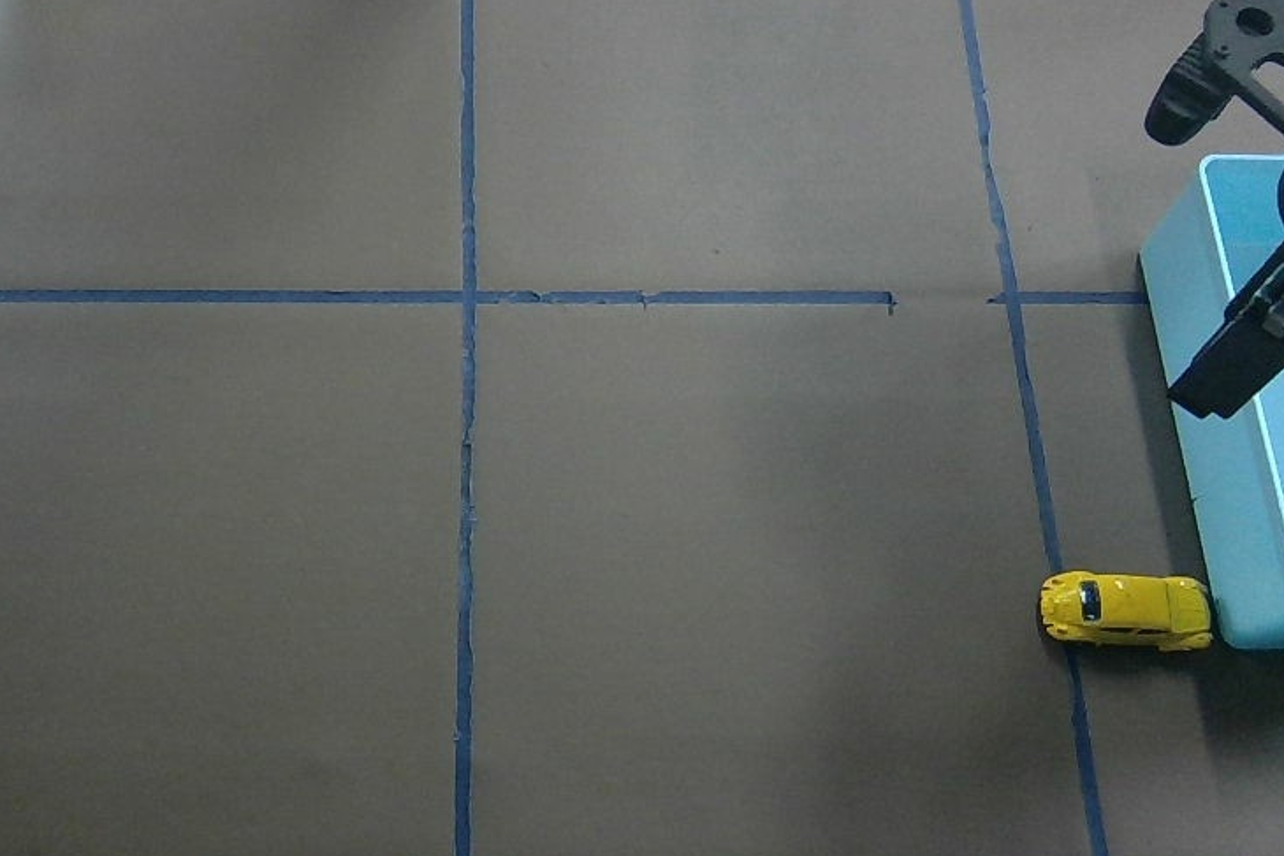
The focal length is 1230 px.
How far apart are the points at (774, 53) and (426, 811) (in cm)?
63.6
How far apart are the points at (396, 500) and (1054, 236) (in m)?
0.531
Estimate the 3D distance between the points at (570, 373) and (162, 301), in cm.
30.2
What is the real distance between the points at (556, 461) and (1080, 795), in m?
0.397
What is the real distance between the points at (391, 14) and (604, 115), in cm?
19.2
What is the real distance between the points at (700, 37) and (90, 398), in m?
0.547
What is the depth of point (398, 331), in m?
0.890
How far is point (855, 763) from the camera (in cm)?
78.7
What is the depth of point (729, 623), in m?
0.817
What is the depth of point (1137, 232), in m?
0.919
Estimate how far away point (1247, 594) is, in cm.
77.8
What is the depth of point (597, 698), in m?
0.795
